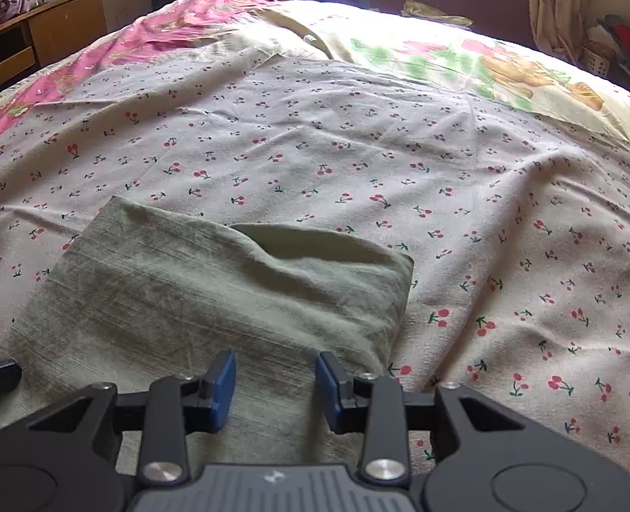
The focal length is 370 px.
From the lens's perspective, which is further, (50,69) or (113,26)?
(113,26)

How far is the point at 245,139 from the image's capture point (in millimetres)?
363

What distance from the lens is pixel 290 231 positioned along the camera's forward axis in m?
0.22

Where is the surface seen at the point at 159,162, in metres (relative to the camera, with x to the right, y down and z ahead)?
(-0.141, -0.087, 0.320)

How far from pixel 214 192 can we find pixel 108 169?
114 mm

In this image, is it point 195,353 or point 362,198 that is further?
point 362,198

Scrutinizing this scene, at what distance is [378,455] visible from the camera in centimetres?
6.1

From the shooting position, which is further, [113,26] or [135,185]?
[113,26]

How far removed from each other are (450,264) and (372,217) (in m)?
0.07

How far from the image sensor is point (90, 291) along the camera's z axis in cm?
17.8

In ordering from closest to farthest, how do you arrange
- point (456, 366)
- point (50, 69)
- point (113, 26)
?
point (456, 366)
point (50, 69)
point (113, 26)

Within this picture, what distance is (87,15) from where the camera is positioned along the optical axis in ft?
3.28

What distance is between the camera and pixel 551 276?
0.827 feet

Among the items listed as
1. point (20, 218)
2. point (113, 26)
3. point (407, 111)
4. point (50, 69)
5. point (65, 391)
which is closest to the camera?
point (65, 391)

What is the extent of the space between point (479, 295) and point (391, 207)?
0.10m

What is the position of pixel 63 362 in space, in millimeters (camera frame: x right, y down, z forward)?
(-124, 53, 153)

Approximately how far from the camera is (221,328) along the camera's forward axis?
175 millimetres

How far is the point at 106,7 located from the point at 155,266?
2.18m

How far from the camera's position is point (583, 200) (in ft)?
0.99

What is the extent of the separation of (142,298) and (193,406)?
0.376ft

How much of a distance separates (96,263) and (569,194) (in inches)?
15.51

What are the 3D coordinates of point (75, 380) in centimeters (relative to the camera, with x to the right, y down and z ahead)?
(-11.4, 6.0, 14.9)

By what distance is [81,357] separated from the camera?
0.16 meters
